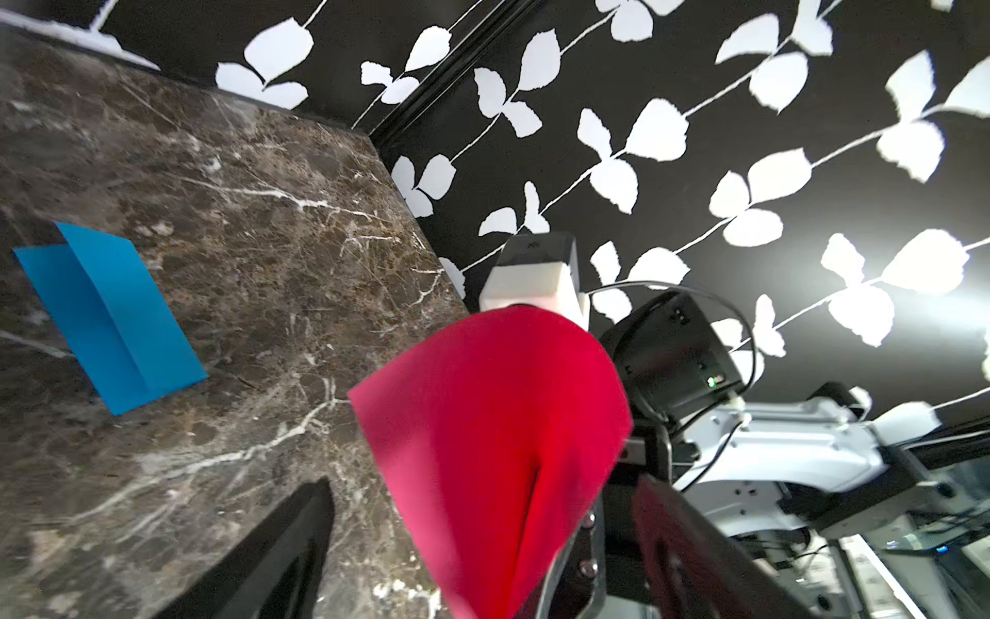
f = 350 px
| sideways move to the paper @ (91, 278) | left: 10.1 in |
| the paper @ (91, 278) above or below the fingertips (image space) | above |
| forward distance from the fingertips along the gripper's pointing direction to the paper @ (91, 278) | 5.7 in |
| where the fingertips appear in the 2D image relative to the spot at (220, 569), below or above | above |
